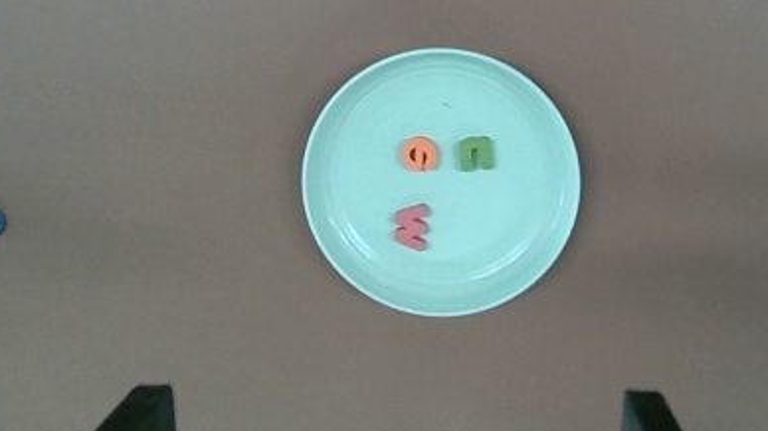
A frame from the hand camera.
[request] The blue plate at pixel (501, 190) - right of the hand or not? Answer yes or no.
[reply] Yes.
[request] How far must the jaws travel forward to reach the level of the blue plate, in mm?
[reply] 401
